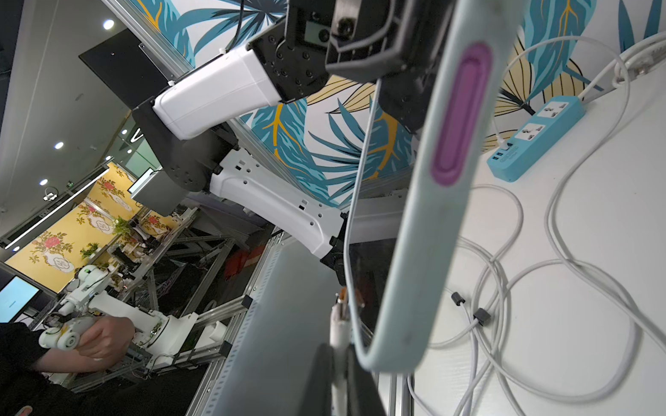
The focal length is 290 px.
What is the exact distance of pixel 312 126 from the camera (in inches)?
27.57

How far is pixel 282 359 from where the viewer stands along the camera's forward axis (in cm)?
59.4

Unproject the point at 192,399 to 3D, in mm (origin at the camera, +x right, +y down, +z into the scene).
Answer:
(-346, 440, 737)

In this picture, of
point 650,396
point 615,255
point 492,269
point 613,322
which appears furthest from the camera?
point 492,269

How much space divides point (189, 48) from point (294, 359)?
2.194ft

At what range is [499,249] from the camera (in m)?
0.406

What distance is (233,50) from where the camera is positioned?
28.5cm

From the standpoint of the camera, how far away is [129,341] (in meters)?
0.880

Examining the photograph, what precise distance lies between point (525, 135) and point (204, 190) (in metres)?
0.518

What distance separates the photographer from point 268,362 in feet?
2.023

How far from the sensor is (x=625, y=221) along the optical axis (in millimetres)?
324

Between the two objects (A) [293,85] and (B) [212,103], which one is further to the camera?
(B) [212,103]

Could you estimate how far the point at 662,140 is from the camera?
1.143 ft

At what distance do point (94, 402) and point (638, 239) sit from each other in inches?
50.16

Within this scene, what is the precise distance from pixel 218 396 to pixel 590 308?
0.707 metres

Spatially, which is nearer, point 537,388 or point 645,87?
point 537,388

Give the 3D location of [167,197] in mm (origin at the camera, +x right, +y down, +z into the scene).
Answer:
(-513, -33, 900)

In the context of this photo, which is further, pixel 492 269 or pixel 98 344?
pixel 98 344

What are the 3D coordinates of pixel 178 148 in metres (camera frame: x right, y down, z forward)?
(-0.198, -0.071, 0.368)

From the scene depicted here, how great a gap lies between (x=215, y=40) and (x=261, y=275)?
2.020 feet

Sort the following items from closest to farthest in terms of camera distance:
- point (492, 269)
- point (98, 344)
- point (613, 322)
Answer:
point (613, 322), point (492, 269), point (98, 344)

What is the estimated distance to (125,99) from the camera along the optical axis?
2.351 ft

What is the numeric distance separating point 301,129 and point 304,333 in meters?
0.436
